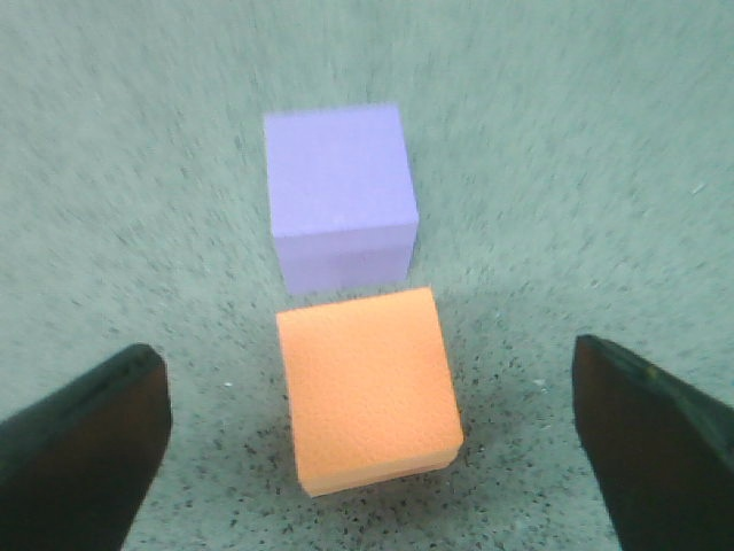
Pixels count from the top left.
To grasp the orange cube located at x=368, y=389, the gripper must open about 5.3 cm.
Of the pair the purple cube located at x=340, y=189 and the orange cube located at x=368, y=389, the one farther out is the purple cube.
